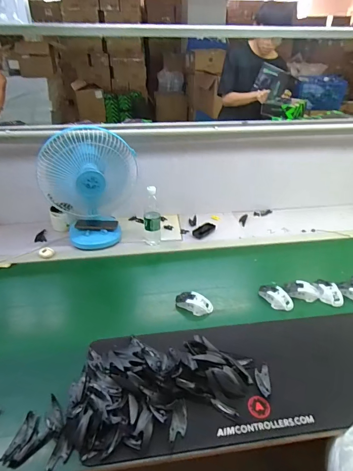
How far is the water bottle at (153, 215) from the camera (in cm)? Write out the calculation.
Edge pixels: (152, 185), (152, 245)
Real size ~ 22.5 cm
Size in the image = 245 - 185 = 60 px
Focal length ~ 330 px
Depth = focal length * real size / size in the image = 330 * 22.5 / 60 = 123.8 cm
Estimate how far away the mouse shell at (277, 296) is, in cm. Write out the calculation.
Edge pixels: (264, 285), (290, 310)
Real size ~ 11.3 cm
Size in the image = sqrt((290 - 264)**2 + (310 - 285)**2) = 36 px
Depth = focal length * real size / size in the image = 330 * 11.3 / 36 = 103.6 cm
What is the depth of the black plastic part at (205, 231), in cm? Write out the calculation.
Edge pixels: (193, 236), (215, 224)
Real size ~ 10.2 cm
Size in the image = sqrt((215 - 193)**2 + (236 - 224)**2) = 25 px
Depth = focal length * real size / size in the image = 330 * 10.2 / 25 = 134.6 cm
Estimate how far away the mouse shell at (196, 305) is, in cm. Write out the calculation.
Edge pixels: (177, 295), (212, 312)
Real size ~ 11.7 cm
Size in the image = sqrt((212 - 177)**2 + (312 - 295)**2) = 39 px
Depth = focal length * real size / size in the image = 330 * 11.7 / 39 = 99.0 cm
